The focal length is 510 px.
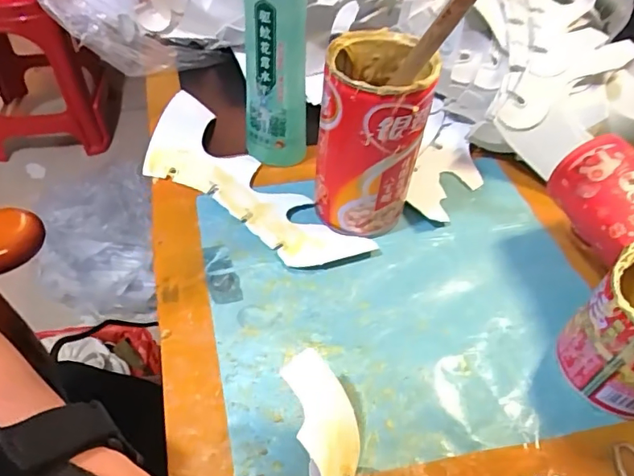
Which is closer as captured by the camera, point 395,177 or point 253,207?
point 395,177

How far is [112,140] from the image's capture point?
150.3 cm

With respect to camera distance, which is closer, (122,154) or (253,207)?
(253,207)

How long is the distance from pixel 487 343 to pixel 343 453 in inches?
4.43

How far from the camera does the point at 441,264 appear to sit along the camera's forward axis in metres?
0.352

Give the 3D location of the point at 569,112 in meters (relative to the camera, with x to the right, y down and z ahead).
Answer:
(0.172, -0.086, 0.362)

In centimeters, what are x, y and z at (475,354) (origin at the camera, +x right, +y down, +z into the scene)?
(9.3, 6.9, 30.3)

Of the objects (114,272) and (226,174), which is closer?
(226,174)

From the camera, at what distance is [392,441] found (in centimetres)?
27.0

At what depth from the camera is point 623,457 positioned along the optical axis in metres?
0.268

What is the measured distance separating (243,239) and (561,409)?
0.727ft

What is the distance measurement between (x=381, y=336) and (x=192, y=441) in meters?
0.124

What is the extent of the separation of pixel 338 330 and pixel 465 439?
9.3 cm

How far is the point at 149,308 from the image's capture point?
1.142 metres

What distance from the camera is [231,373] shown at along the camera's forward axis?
0.294m

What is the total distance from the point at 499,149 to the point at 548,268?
0.113 m

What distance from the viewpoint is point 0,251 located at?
476 millimetres

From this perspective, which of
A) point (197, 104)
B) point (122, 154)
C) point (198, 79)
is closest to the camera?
point (197, 104)

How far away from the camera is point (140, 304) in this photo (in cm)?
113.7

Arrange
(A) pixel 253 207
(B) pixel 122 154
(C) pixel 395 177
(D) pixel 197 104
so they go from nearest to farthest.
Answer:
(C) pixel 395 177 < (A) pixel 253 207 < (D) pixel 197 104 < (B) pixel 122 154

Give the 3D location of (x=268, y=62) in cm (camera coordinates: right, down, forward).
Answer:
(-3.3, -11.6, 34.4)

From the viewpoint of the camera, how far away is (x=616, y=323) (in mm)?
253

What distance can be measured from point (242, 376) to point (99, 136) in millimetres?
1374
